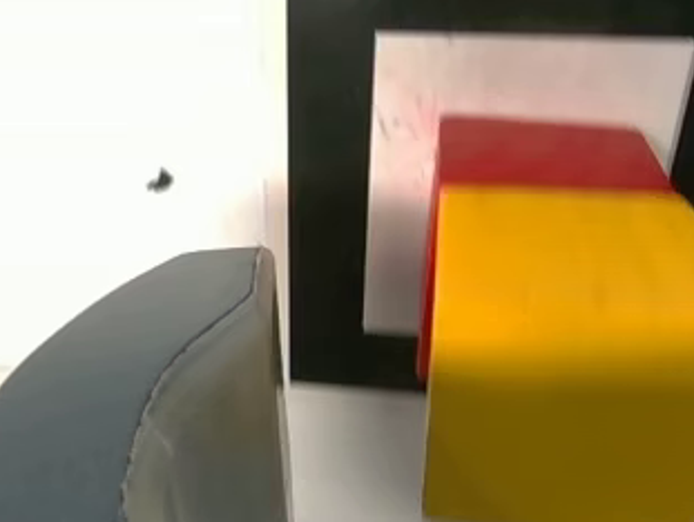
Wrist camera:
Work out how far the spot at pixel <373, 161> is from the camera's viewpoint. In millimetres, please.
193 mm

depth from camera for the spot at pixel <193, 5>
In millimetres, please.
182 mm

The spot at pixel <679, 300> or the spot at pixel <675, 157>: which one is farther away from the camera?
the spot at pixel <675, 157>

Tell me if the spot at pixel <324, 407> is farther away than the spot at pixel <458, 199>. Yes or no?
yes

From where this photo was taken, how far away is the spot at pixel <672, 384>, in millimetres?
117 mm

